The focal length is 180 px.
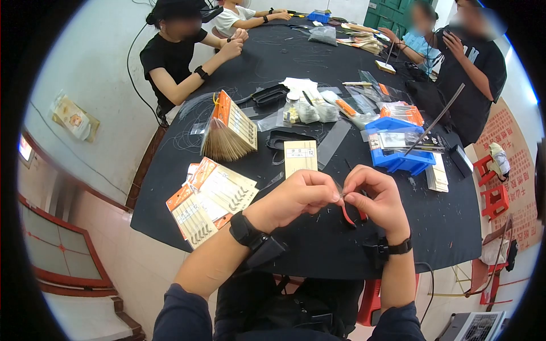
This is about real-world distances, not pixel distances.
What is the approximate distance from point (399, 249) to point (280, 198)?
8.68 inches

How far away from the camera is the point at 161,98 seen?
24.10 inches

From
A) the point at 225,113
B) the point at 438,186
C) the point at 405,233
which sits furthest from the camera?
the point at 438,186

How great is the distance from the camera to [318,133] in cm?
42.5

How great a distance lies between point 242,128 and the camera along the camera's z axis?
13.45 inches

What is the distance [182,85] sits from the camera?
45.6 cm

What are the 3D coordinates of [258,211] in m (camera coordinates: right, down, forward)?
(-0.035, 0.043, 0.248)

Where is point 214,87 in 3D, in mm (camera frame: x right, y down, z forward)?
(-230, -317, 493)

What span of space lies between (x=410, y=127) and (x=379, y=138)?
0.109m

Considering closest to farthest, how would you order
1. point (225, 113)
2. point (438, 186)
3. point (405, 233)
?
point (405, 233), point (225, 113), point (438, 186)

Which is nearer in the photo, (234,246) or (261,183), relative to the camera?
(234,246)

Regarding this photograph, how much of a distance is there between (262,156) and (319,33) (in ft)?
2.773

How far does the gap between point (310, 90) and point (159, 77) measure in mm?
530

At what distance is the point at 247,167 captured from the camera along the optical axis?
38.1cm

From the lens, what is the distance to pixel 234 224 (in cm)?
24.7

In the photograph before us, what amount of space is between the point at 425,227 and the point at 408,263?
17.0 cm

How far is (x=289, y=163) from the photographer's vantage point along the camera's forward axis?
0.366m

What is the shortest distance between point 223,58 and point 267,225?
546 millimetres

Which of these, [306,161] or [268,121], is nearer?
[306,161]

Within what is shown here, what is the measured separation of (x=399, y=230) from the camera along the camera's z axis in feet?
0.747

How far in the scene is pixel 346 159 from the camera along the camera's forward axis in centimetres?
39.6

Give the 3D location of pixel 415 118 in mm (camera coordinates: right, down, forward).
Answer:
(480, -229, 468)

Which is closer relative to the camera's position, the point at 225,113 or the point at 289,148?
the point at 225,113
